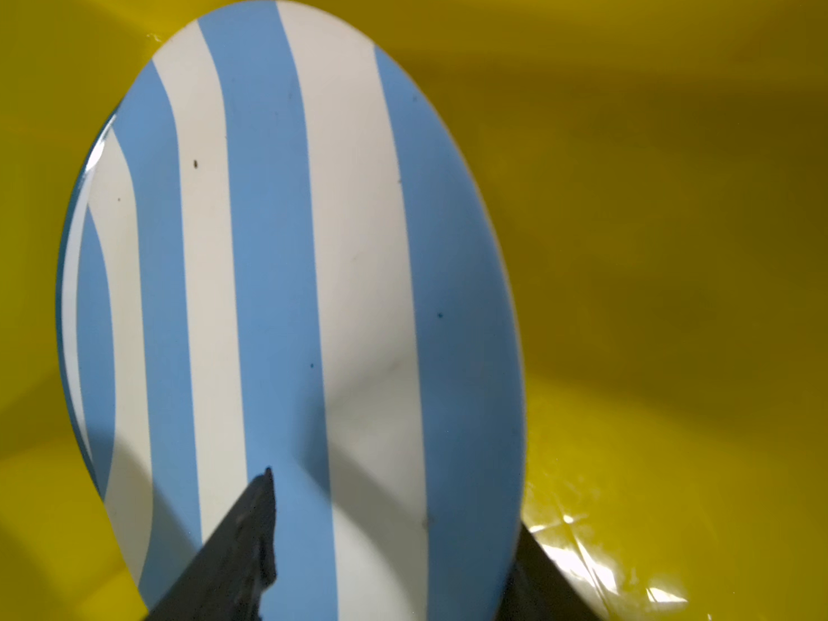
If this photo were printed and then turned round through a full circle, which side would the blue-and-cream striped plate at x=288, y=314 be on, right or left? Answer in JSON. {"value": "left"}
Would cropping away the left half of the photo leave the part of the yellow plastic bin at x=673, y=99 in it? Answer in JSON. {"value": "yes"}
